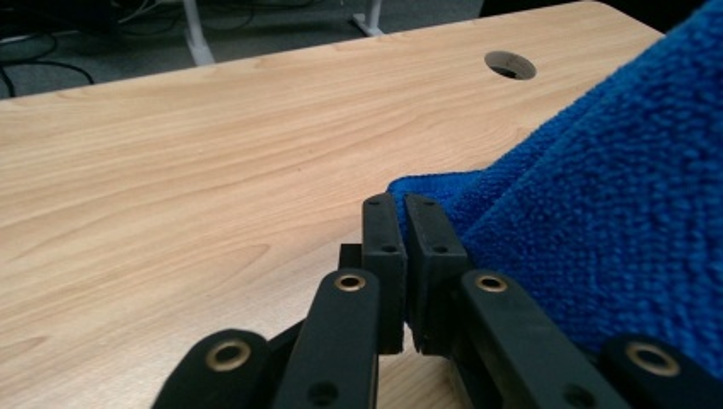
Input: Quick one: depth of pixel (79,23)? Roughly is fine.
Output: 116 centimetres
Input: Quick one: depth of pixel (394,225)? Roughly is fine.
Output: 9 centimetres
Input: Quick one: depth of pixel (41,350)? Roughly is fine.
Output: 15 centimetres
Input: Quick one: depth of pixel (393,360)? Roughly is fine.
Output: 17 centimetres
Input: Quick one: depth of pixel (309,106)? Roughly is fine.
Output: 27 centimetres
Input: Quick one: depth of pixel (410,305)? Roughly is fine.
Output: 9 centimetres
